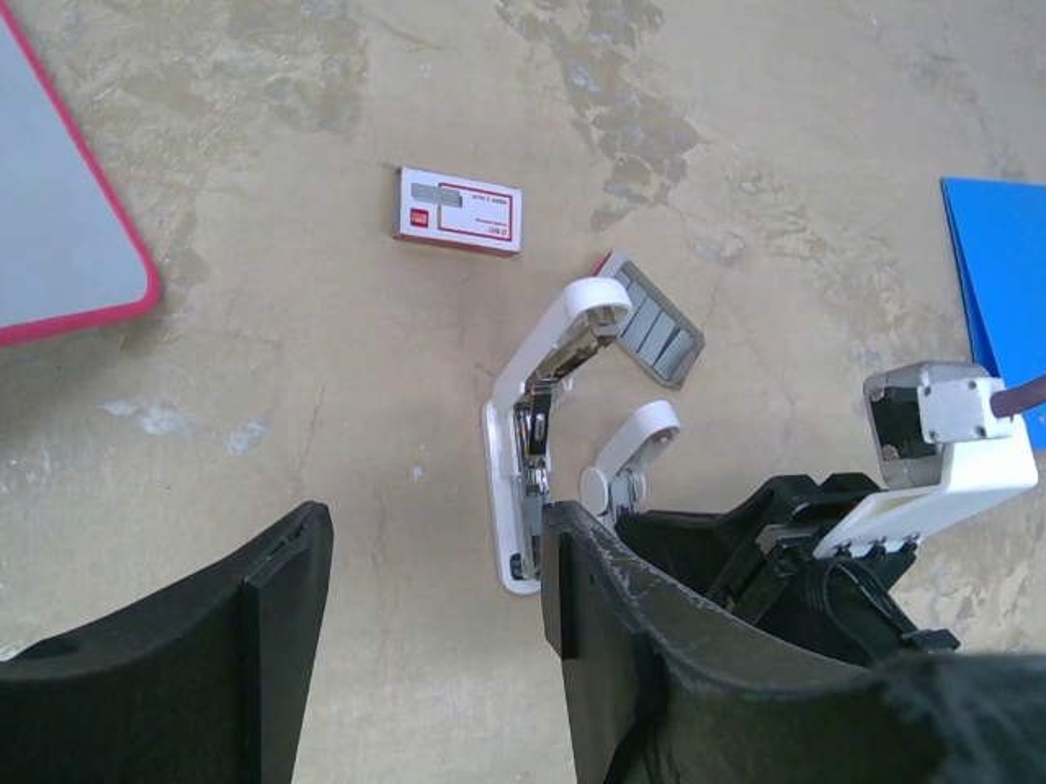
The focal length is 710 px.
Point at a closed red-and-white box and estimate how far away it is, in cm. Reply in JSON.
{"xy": [460, 211], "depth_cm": 37.2}
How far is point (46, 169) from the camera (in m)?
0.278
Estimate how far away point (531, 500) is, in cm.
35.7
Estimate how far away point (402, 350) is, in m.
0.368
